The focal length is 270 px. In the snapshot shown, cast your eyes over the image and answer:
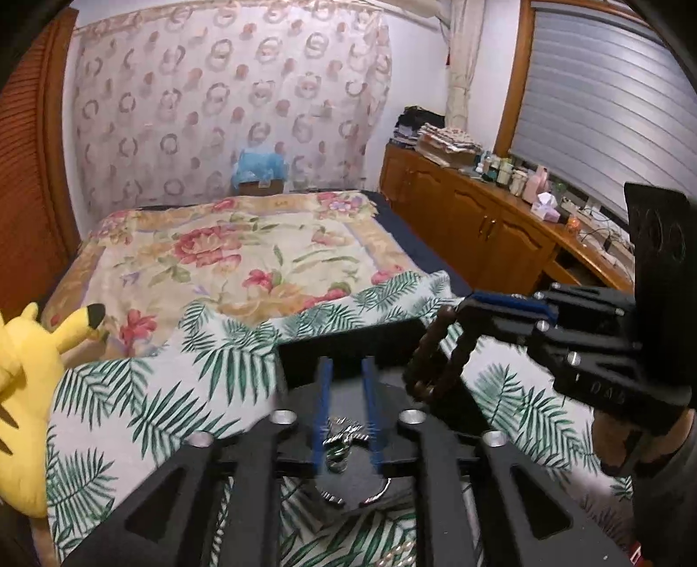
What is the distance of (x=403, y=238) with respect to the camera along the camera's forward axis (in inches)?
44.45

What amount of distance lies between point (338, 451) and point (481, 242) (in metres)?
1.424

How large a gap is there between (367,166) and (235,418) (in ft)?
7.114

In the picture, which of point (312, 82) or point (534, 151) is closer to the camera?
point (534, 151)

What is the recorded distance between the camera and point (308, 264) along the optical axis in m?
0.867

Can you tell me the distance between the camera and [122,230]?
825 millimetres

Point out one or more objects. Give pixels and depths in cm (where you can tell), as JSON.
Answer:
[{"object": "black jewelry tray", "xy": [304, 350], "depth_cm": 19.7}, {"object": "silver ring", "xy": [379, 494]}, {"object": "wooden cabinet", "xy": [480, 218], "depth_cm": 131.9}, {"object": "floral blanket", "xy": [225, 253], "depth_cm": 85.3}]

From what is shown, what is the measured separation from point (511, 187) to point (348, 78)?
1.323 m

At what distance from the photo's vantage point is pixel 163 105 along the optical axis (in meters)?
1.143

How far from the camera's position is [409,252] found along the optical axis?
102.9cm

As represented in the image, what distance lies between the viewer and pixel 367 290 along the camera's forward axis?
0.752 meters

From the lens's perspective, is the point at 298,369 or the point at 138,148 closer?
the point at 298,369

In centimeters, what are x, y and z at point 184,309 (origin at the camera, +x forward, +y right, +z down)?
(61.1, -42.9, 6.2)

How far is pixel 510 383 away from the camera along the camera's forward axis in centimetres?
25.3

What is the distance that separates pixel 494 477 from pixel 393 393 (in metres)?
0.053

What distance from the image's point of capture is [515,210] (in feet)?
3.674

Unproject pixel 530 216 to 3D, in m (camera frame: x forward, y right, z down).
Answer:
(1.059, 0.875, -0.336)

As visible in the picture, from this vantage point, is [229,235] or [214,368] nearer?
[214,368]
